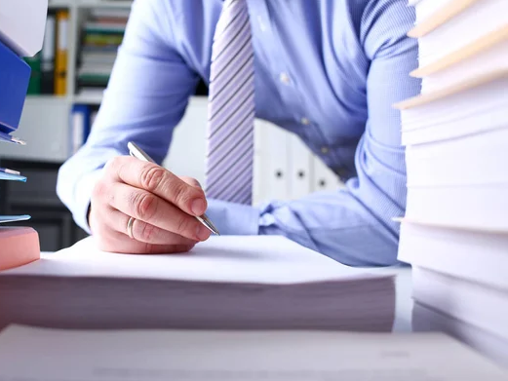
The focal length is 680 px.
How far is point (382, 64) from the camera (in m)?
0.723
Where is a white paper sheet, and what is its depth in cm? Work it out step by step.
Position in the image: (203, 262)
Endpoints: (1, 274), (370, 274)
Size in the image = 370 - 1 = 369 px
Physical size: about 23.0 cm
Distance from the camera = focal length * physical size / size in the image = 680 * 23.0 / 369 = 42.4 cm
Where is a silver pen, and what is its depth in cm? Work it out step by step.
Position in the image: (148, 159)
Endpoints: (129, 141), (218, 235)
Size in the image = sqrt((218 - 129)^2 + (235 - 141)^2) = 129 px
Physical size: about 11.5 cm
Distance from the camera = focal length * physical size / size in the image = 680 * 11.5 / 129 = 60.6 cm
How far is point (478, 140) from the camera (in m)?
0.354
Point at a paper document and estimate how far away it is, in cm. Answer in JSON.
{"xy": [192, 288], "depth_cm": 36.1}
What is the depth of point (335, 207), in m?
0.772
